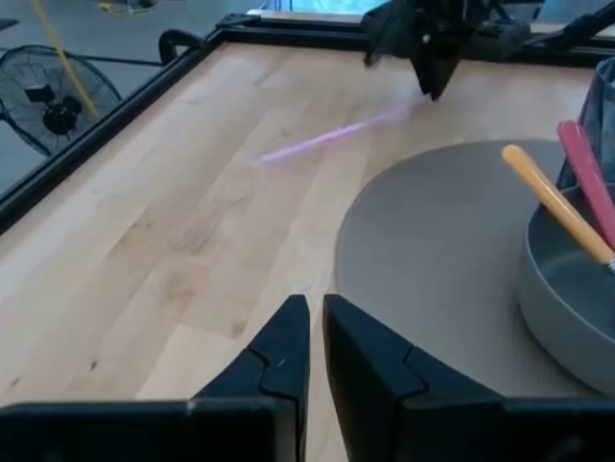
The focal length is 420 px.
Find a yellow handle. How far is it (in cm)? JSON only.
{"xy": [516, 156], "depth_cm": 28.0}
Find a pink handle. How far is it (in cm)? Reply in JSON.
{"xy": [570, 130], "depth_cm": 29.3}
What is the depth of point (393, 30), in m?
0.395
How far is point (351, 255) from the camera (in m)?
0.340
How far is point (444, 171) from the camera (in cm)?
41.3
